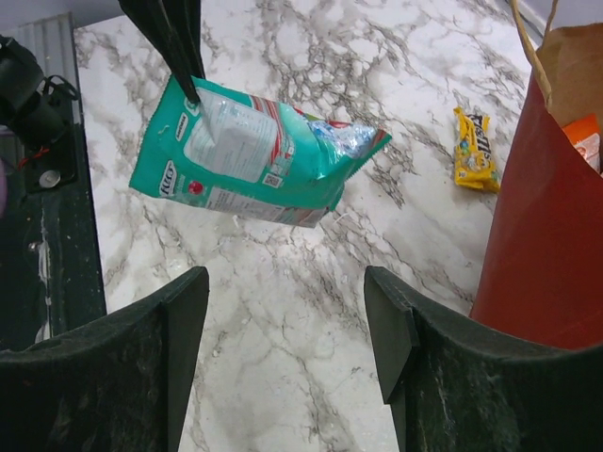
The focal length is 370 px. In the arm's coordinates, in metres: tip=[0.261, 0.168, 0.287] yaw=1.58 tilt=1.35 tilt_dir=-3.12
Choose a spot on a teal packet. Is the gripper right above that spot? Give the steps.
Teal packet: at (237, 153)
Spot straight below the gripper: (308, 362)
Offset right in the image ≈ -0.039 m
Offset up in the image ≈ 0.107 m
Image right, in the arm's axes = (cos(yaw), sin(yaw)) = (cos(1.58), sin(1.58)) = (-0.009, 1.000)
Image up, in the arm's axes = (-sin(yaw), cos(yaw)) = (-1.000, -0.009)
Move = offset right × image right + offset up × image up = -0.039 × (-0.009, 1.000) + 0.107 × (-1.000, -0.009) = (-0.107, -0.040) m
New position = tip + move = (0.261, 0.168) + (-0.107, -0.040) = (0.154, 0.128) m
Length of the move = √((-0.107)² + (-0.040)²) = 0.114 m
Lined up (within 0.02 m)? 0.114 ≥ 0.02, so no
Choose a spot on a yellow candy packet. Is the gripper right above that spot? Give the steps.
Yellow candy packet: at (476, 173)
Spot straight below the gripper: (308, 362)
Offset right in the image ≈ 0.208 m
Offset up in the image ≈ 0.207 m
Image right, in the arm's axes = (cos(yaw), sin(yaw)) = (cos(1.58), sin(1.58)) = (-0.009, 1.000)
Image up, in the arm's axes = (-sin(yaw), cos(yaw)) = (-1.000, -0.009)
Move = offset right × image right + offset up × image up = 0.208 × (-0.009, 1.000) + 0.207 × (-1.000, -0.009) = (-0.209, 0.206) m
New position = tip + move = (0.261, 0.168) + (-0.209, 0.206) = (0.052, 0.374) m
Length of the move = √((-0.209)² + 0.206²) = 0.293 m
Lined up (within 0.02 m)? 0.293 ≥ 0.02, so no
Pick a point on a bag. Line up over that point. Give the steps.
Bag: at (541, 287)
Spot straight below the gripper: (308, 362)
Offset right in the image ≈ 0.153 m
Offset up in the image ≈ 0.019 m
Image right, in the arm's axes = (cos(yaw), sin(yaw)) = (cos(1.58), sin(1.58)) = (-0.009, 1.000)
Image up, in the arm's axes = (-sin(yaw), cos(yaw)) = (-1.000, -0.009)
Move = offset right × image right + offset up × image up = 0.153 × (-0.009, 1.000) + 0.019 × (-1.000, -0.009) = (-0.020, 0.153) m
New position = tip + move = (0.261, 0.168) + (-0.020, 0.153) = (0.241, 0.321) m
Length of the move = √((-0.020)² + 0.153²) = 0.154 m
Lined up before moving (within 0.02 m)? 0.154 ≥ 0.02, so no
